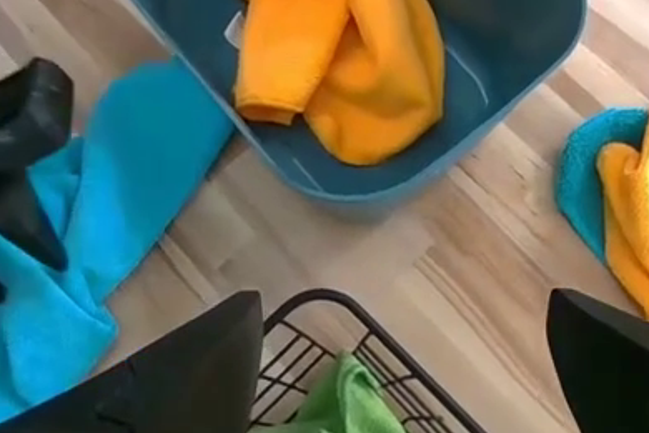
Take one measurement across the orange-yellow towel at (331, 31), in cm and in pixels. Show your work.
Actual size ≈ 13.3 cm
Edges: (241, 51), (429, 10)
Size in the image = √((429 − 241)² + (51 − 10)²) = 192 px
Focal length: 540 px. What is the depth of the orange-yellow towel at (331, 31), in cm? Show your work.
Distance = focal length × actual size / size in the image = 540 × 13.3 / 192 = 37.4 cm
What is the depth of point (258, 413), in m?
0.34
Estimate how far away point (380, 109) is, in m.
0.36
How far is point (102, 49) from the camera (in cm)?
41.0
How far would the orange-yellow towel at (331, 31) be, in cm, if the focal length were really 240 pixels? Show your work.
Distance = focal length × actual size / size in the image = 240 × 13.3 / 192 = 16.6 cm
